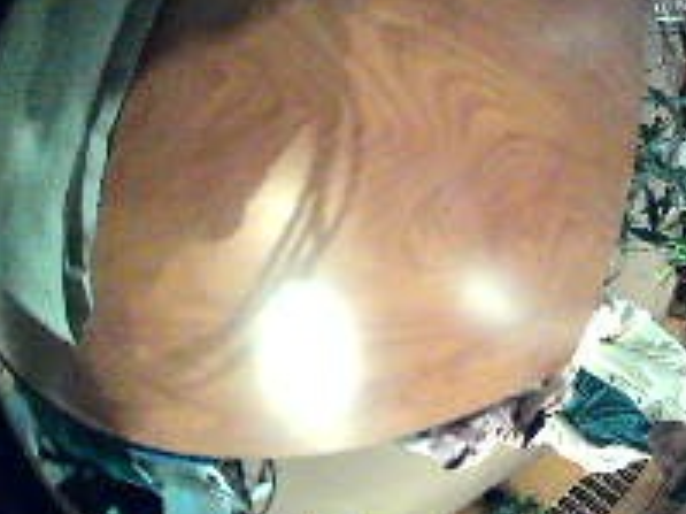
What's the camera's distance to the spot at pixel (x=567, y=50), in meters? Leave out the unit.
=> 0.107
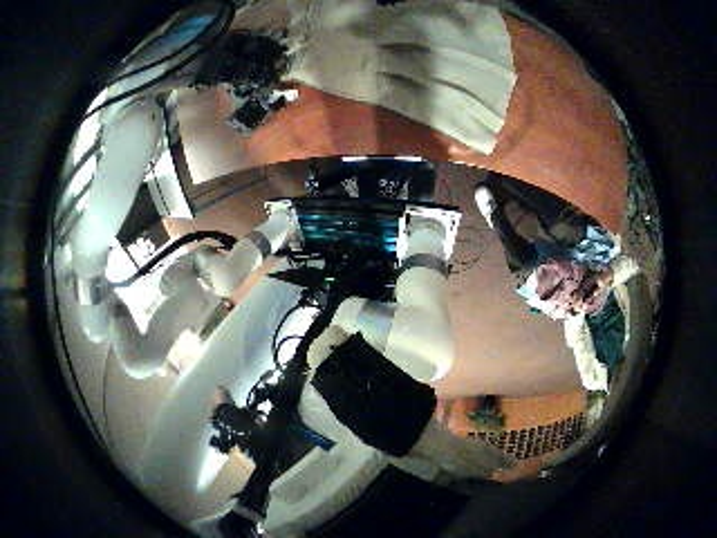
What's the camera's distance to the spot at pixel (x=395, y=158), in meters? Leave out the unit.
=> 0.634
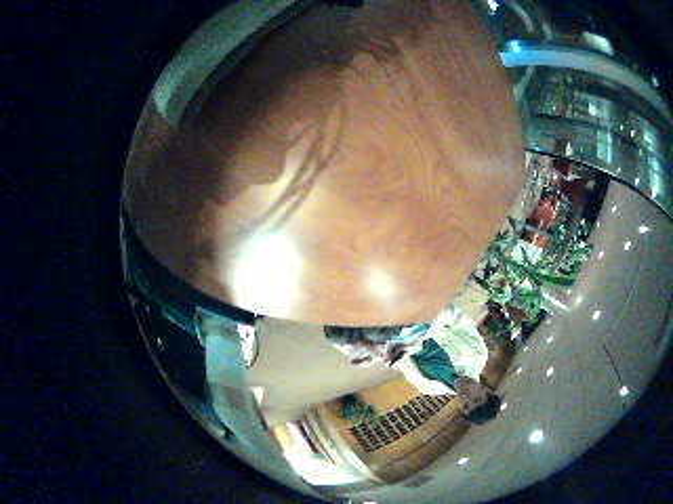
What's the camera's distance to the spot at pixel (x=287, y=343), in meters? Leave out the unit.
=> 1.014
